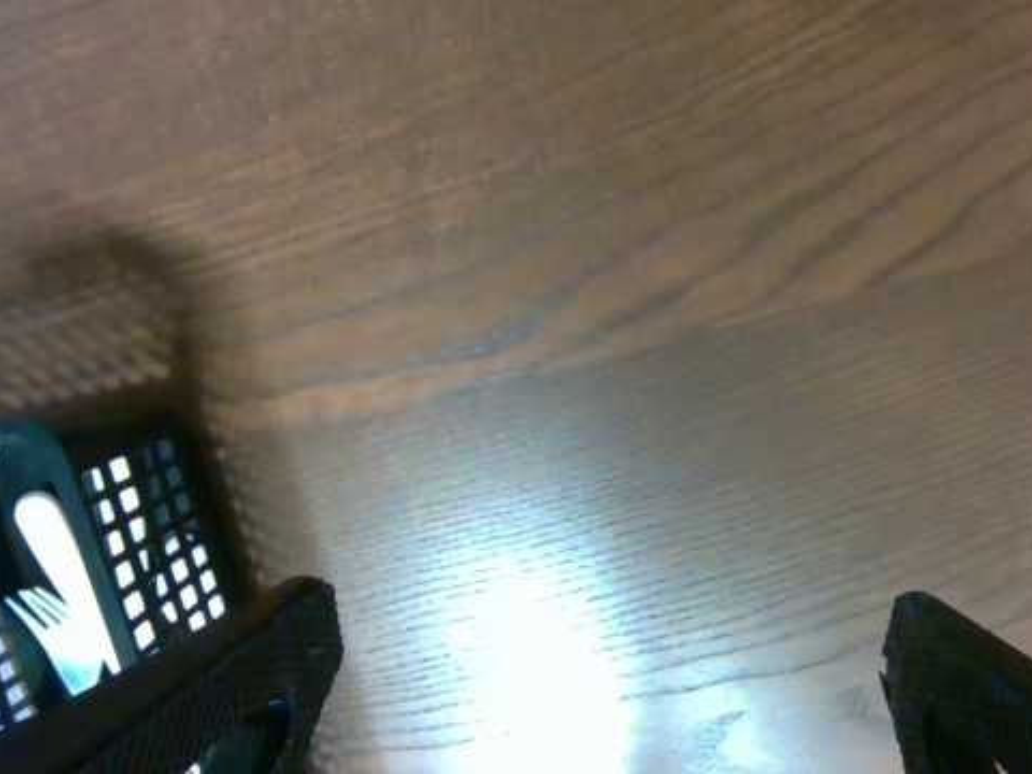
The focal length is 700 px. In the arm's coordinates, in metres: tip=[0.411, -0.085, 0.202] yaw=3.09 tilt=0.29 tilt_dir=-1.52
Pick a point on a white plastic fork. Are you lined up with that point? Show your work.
White plastic fork: pixel (61, 633)
Spot straight below the gripper: (623, 395)
Gap right in the picture ≈ -0.264 m
Gap up in the picture ≈ -0.116 m
Picture right, in the arm's axes = (cos(yaw), sin(yaw)) = (cos(3.09), sin(3.09)) = (-0.999, 0.052)
Picture up, in the arm's axes = (-sin(yaw), cos(yaw)) = (-0.052, -0.999)
Move = gap right × picture right + gap up × picture up = -0.264 × (-0.999, 0.052) + (-0.116) × (-0.052, -0.999) = (0.270, 0.102) m
New position = tip + move = (0.411, -0.085) + (0.270, 0.102) = (0.681, 0.017) m
Length of the move = √(0.270² + 0.102²) = 0.289 m
Lined up (within 0.02 m)? 0.289 ≥ 0.02, so no
